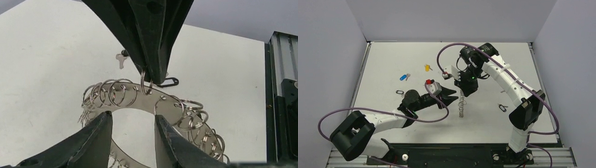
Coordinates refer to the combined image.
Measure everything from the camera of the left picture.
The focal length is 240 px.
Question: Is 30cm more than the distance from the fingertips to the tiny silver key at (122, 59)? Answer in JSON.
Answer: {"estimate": false}

